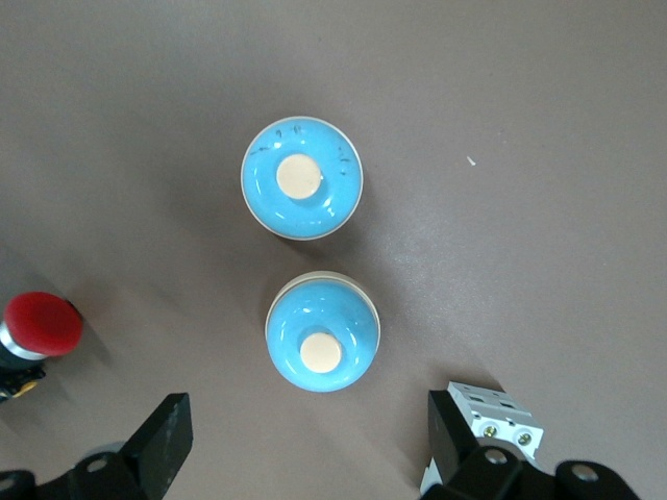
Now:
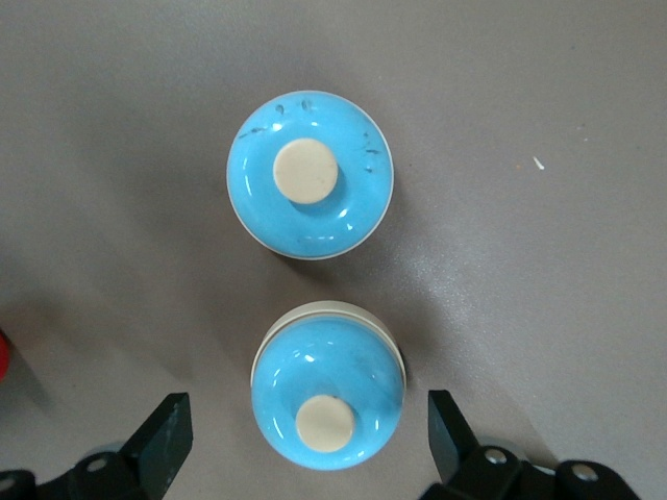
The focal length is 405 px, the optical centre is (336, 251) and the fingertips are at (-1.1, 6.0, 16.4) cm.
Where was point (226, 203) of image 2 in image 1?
[239, 200]
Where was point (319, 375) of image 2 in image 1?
[314, 320]
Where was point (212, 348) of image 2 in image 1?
[233, 311]
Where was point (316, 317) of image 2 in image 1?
[311, 281]
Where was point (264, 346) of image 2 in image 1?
[273, 306]
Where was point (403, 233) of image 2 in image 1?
[373, 217]
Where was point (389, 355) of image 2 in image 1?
[365, 306]
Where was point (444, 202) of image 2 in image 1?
[402, 193]
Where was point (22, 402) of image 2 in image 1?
[92, 360]
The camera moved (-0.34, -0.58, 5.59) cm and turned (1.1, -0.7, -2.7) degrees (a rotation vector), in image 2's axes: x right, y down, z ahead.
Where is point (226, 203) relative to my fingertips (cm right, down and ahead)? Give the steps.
In image 1: (239, 200)
Lens distortion: small
Without the rotation = (239, 200) rotated by (-1.1, 0.7, 2.7) degrees = (247, 204)
Parallax in x = 247 - 226 = 21 px
Pixels from centre = 247 - 336 = -89 px
Depth = (focal length * move right - pixels from centre * move ahead) / parallax = (405 * (-0.34) - (-89) * 5.59) / 21 = (-137.7 - (-497.51)) / 21 = 359.81 / 21 = 17.1 cm
Right of the camera = (x - centre x) * depth / focal length = (226 - 336) * 17.1 / 405 = -4.6 cm
Down from the camera = (y - centre y) * depth / focal length = (203 - 251) * 17.1 / 405 = -2.0 cm
Offset = (right, down, depth) - fingertips = (-4.6, -2.0, 17.1) - (-1.1, 6.0, 16.4) = (-3.5, -8.0, 0.7) cm
Is that point where the fingertips would close? no
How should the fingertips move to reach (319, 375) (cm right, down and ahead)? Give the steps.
In image 1: (314, 320)
Lens distortion: small
Without the rotation = (314, 320) rotated by (-1.1, 0.7, 2.7) degrees = (315, 327)
Parallax in y = 327 - 375 = -48 px
Pixels from centre = 327 - 251 = 76 px
Depth = (focal length * move down - pixels from centre * move ahead) / parallax = (405 * (-0.58) - 76 * 5.59) / (-48) = (-234.9 - 424.84) / (-48) = -659.74 / (-48) = 13.7 cm
Right of the camera = (x - centre x) * depth / focal length = (319 - 336) * 13.7 / 405 = -0.6 cm
Down from the camera = (y - centre y) * depth / focal length = (375 - 251) * 13.7 / 405 = 4.2 cm
Offset = (right, down, depth) - fingertips = (-0.6, 4.2, 13.7) - (-1.1, 6.0, 16.4) = (0.5, -1.8, -2.7) cm
Is that point where the fingertips would close? no
